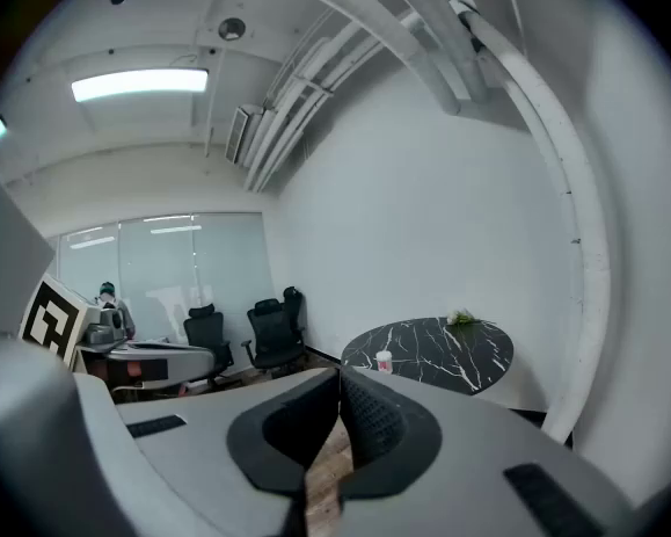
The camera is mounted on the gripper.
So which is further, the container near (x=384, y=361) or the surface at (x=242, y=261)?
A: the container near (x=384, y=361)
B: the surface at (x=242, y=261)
B
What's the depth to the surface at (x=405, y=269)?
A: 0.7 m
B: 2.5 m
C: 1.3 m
C
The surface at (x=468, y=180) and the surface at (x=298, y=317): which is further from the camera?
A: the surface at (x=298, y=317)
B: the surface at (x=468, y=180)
A
